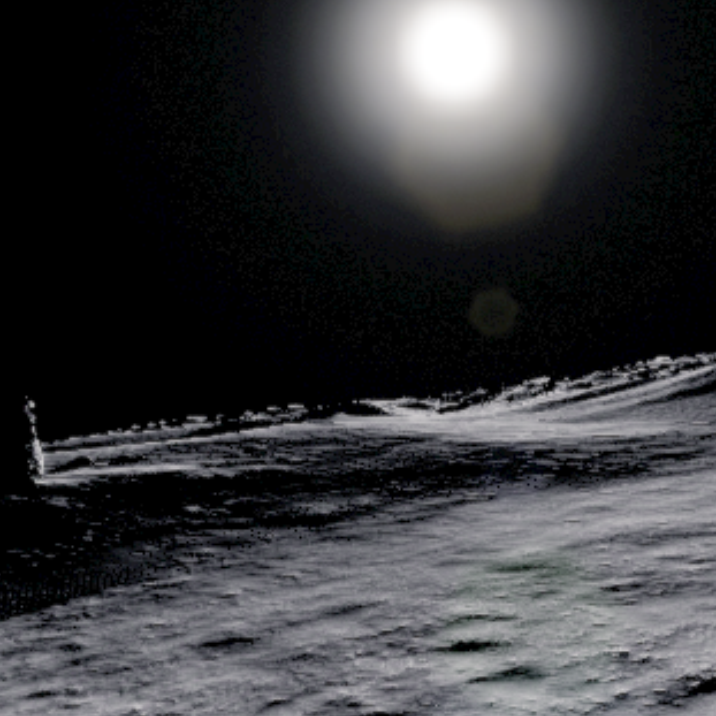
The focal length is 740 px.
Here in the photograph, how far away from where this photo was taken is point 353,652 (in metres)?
9.62

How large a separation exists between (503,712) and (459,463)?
15871 millimetres

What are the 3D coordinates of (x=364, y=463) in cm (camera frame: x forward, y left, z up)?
(2485, -37, -365)

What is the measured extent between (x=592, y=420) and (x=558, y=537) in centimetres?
2020

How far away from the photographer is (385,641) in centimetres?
980

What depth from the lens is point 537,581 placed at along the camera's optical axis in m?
11.1

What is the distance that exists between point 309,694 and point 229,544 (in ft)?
32.2

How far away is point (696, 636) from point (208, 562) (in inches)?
459

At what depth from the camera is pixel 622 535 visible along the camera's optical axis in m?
12.7

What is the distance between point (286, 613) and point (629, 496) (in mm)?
8239

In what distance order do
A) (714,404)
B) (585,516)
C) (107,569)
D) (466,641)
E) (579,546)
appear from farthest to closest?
1. (714,404)
2. (107,569)
3. (585,516)
4. (579,546)
5. (466,641)

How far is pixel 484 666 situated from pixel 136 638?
21.3 feet

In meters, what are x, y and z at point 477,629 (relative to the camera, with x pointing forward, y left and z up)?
(9.49, -1.60, -3.64)

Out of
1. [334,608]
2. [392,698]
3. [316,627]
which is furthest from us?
[334,608]

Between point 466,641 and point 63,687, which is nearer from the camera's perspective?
point 466,641

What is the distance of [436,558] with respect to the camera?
540 inches

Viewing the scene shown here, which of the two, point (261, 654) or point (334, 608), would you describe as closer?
point (261, 654)

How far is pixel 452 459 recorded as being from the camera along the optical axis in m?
23.5

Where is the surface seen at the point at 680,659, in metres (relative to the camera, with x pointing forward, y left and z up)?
(7.08, -3.35, -3.18)

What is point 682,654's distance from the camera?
283 inches

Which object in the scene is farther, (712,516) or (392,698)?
(712,516)

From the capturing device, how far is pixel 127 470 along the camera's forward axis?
27.3 metres

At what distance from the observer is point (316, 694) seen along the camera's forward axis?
854 centimetres
